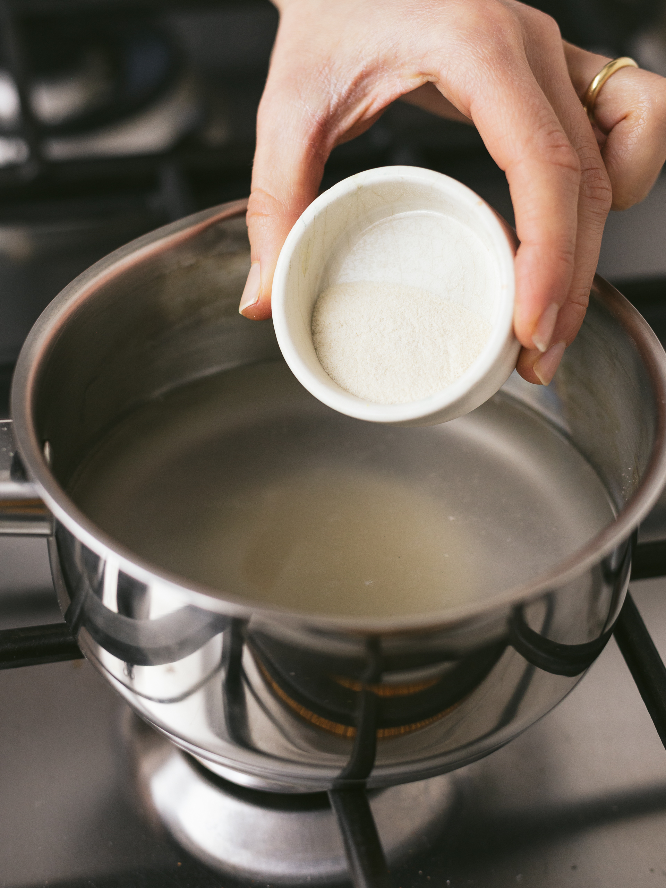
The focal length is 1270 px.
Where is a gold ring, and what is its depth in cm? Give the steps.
Position in the image: (602, 81)
Edges: (583, 107), (624, 56)
Size in the image = √((624 − 583)² + (107 − 56)²) = 65 px
True size ≈ 1.8 cm
Depth = focal length × true size ÷ size in the image = 1270 × 1.8 ÷ 65 = 35.2 cm
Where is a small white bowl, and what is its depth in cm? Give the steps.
Position in the image: (406, 255)
Edges: (308, 207), (512, 368)
Size in the image = √((512 − 308)² + (368 − 207)²) = 260 px
True size ≈ 6.5 cm
Depth = focal length × true size ÷ size in the image = 1270 × 6.5 ÷ 260 = 31.8 cm
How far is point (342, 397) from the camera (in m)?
0.30
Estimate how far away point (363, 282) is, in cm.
33.0
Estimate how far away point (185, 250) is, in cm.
34.9
